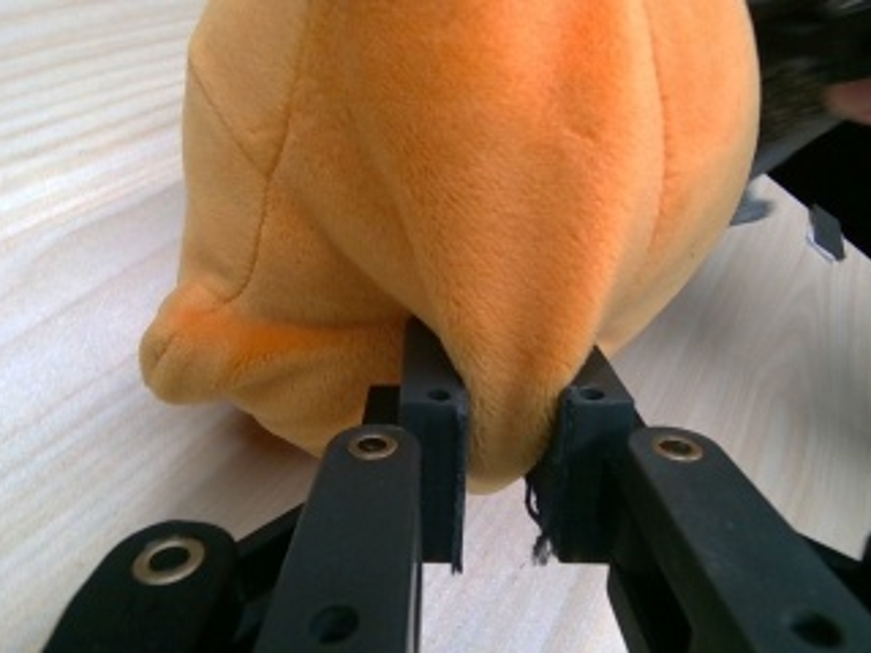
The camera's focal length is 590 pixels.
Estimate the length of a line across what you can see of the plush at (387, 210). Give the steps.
True span ~ 8.6 cm
Opposite edges: (185, 178), (701, 260)
Span in the image = sqrt((701 - 185)**2 + (260 - 178)**2) = 522 px
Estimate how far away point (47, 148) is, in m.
0.170
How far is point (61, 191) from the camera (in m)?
0.163
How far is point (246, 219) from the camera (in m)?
0.089
